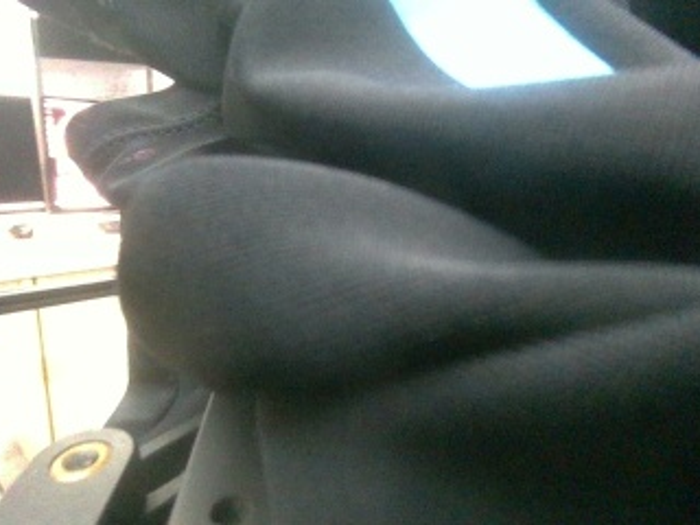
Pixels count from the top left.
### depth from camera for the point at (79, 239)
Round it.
53 in.

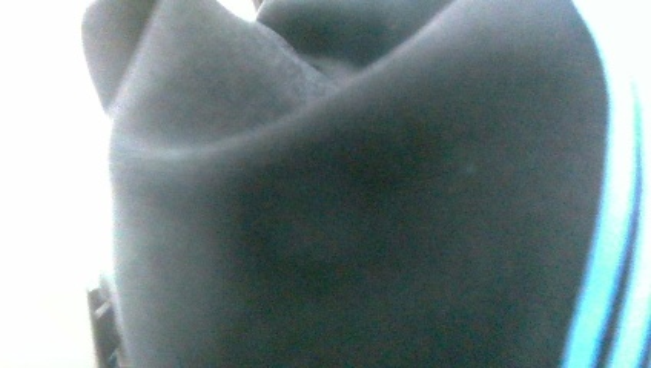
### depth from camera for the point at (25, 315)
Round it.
4 in.

